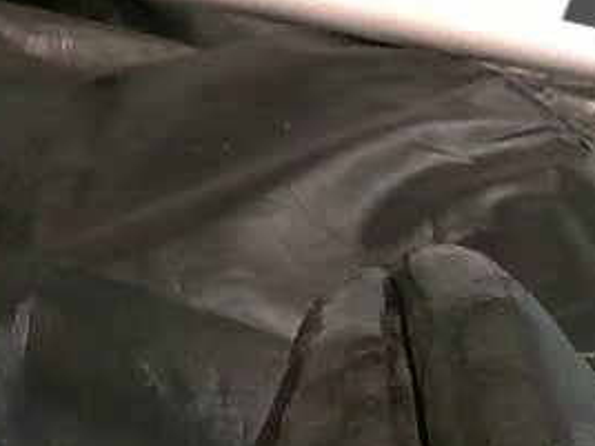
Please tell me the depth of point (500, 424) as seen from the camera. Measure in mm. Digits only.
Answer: 62
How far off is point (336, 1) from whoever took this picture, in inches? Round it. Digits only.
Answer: 18
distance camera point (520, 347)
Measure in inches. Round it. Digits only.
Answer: 3
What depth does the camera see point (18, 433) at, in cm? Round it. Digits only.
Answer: 17
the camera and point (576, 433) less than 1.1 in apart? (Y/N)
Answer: N.
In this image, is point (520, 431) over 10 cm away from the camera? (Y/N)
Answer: N.
